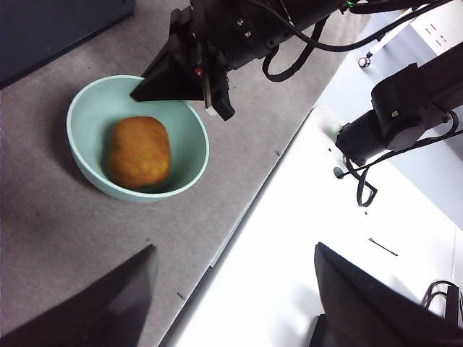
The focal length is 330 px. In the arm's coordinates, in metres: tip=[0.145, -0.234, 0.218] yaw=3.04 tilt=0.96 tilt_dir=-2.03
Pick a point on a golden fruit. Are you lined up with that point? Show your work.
Golden fruit: at (139, 152)
Going straight down, the gripper lands at: (133, 314)
Error right in the picture ≈ -0.025 m
Error up in the picture ≈ 0.123 m
Picture right, in the arm's axes = (cos(yaw), sin(yaw)) = (cos(3.04), sin(3.04)) = (-0.995, 0.101)
Picture up, in the arm's axes = (-sin(yaw), cos(yaw)) = (-0.101, -0.995)
Move = error right × picture right + error up × picture up = -0.025 × (-0.995, 0.101) + 0.123 × (-0.101, -0.995) = (0.012, -0.125) m
Target = tip + move = (0.145, -0.234) + (0.012, -0.125) = (0.157, -0.359) m
Distance to move = √(0.012² + (-0.125)²) = 0.126 m
Lined up (within 0.02 m)? 0.126 ≥ 0.02, so no
